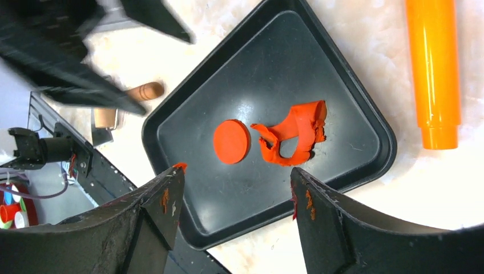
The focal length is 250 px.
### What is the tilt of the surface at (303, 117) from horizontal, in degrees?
10

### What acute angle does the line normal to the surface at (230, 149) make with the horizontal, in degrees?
88

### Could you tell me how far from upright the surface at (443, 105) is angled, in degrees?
77

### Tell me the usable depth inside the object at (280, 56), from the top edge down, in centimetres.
2.4

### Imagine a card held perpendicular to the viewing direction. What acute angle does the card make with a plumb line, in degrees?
57

